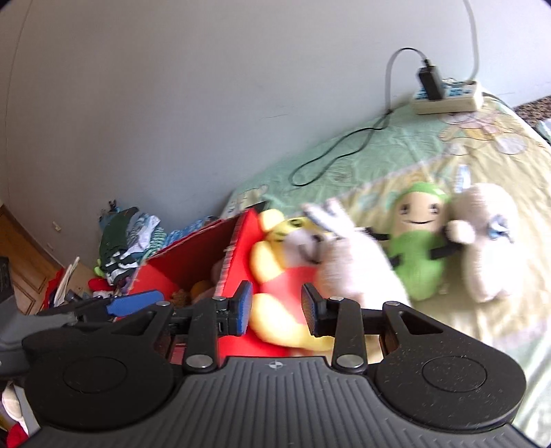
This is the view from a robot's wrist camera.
Prompt: Next: depth of the surface at 196,155 minus depth of the surface at 279,19. Answer in inches. Just the number.
Response: 12.3

Prompt: Next: depth of the surface at 157,135 minus depth of the surface at 268,40. Answer in inches. Just the number.
Response: 9.2

Prompt: i need the depth for the surface at 333,169
Answer in inches. Just the number.
Response: 21.2

